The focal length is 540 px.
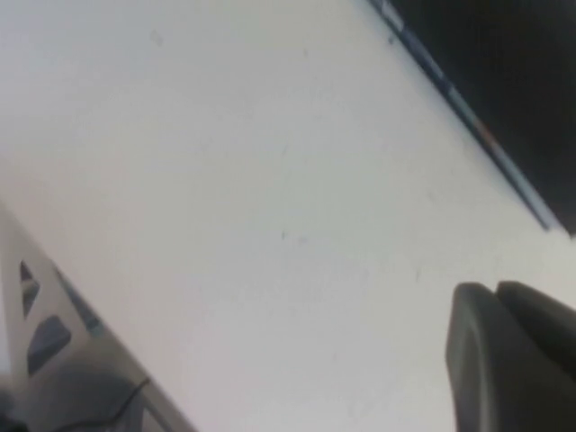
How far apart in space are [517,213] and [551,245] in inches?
0.95

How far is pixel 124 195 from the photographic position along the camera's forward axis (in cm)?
33.3

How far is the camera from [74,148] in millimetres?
336

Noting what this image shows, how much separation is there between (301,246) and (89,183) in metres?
0.137

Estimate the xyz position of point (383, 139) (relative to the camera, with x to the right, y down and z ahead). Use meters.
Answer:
(0.058, -0.046, 0.304)

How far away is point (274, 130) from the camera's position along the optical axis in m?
0.314

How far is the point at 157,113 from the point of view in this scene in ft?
1.065

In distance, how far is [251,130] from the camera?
31.6cm

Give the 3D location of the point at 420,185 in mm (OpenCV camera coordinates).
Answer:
(78, -20, 303)

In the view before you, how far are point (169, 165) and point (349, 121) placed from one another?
0.110 m

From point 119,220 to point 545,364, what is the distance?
290 millimetres

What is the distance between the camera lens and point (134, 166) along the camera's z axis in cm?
33.1

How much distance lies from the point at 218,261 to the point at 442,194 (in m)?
0.136

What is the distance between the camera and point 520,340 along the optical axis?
3.53 inches

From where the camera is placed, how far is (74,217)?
0.341m

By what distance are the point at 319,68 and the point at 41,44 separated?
0.561 ft

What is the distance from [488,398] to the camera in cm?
7.5

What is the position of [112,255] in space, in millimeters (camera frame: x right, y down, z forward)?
(-104, 21, 338)
